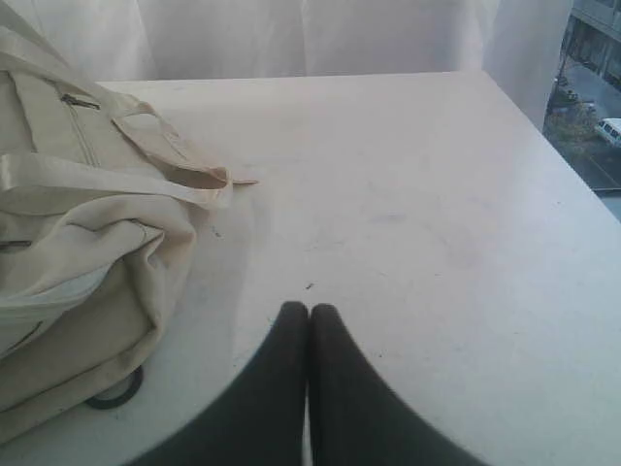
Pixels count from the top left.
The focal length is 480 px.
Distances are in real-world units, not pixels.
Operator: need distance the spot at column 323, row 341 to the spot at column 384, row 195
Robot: around 36.1 centimetres
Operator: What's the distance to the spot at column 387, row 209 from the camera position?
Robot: around 42.9 centimetres
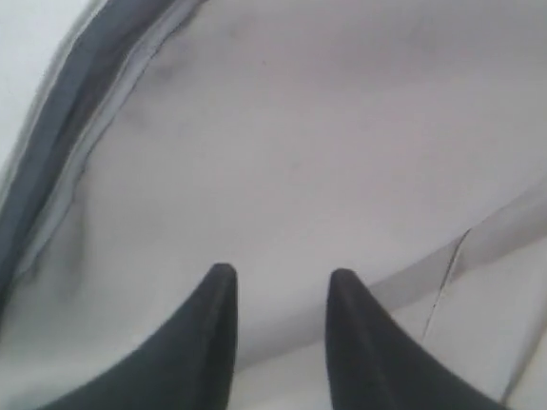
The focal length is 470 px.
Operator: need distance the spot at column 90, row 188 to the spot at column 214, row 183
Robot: around 7.1 centimetres
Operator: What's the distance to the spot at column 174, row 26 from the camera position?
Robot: around 24.9 centimetres
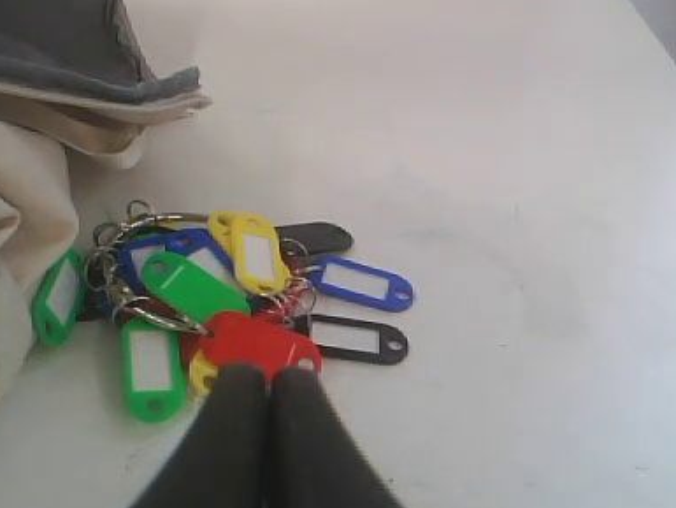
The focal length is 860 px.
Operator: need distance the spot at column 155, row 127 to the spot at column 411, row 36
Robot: around 21.5 centimetres
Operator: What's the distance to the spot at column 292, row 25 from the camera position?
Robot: around 59.2 centimetres
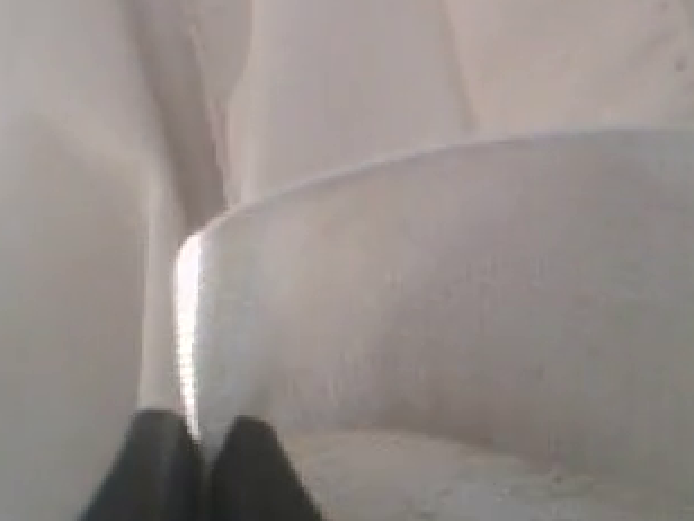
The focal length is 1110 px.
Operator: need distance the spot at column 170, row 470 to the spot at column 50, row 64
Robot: around 13.7 centimetres
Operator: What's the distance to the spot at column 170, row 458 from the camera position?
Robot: around 10.3 centimetres
